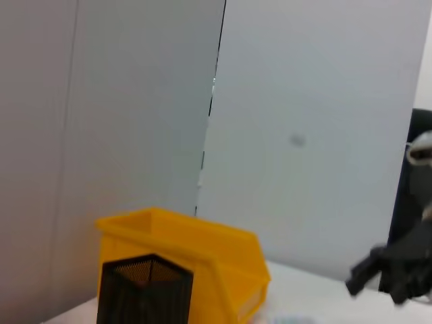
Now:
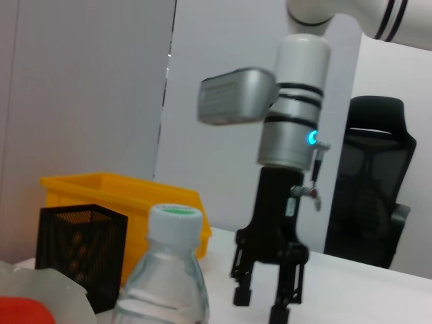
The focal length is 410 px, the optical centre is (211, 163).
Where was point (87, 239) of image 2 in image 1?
[154, 302]
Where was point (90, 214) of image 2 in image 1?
[150, 263]
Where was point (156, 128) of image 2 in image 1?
[201, 154]
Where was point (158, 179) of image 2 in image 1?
[202, 206]
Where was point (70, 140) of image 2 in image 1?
[121, 175]
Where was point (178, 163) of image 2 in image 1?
[223, 190]
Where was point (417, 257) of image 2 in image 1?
out of view
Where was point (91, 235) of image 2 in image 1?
[158, 298]
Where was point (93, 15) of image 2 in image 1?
[146, 46]
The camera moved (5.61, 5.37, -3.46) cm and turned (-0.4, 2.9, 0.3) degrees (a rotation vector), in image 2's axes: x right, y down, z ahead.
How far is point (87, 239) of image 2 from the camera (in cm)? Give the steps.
Same point in image 1: (154, 302)
Lens distortion: small
Without the rotation = (154, 302) rotated by (0.4, -2.9, -0.3) degrees = (134, 300)
Disparity in y = 300 - 239 = 61 px
Pixels from centre = 300 - 163 = 137 px
Depth = (focal length × move down - pixels from centre × move ahead) / disparity = (410 × 5.37 - 137 × (-3.46)) / 61 = (2201.7 - (-474.02)) / 61 = 2675.72 / 61 = 43.9 cm
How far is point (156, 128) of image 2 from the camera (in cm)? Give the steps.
Same point in image 1: (201, 154)
Lens distortion: small
Without the rotation = (201, 154) rotated by (0.4, -2.9, -0.3) degrees = (180, 151)
Disparity in x = 180 - 156 = 24 px
Pixels from centre = 180 - 211 = -31 px
Depth = (focal length × move right - pixels from centre × move ahead) / disparity = (410 × 5.61 - (-31) × (-3.46)) / 24 = (2300.1 - 107.26) / 24 = 2192.84 / 24 = 91.4 cm
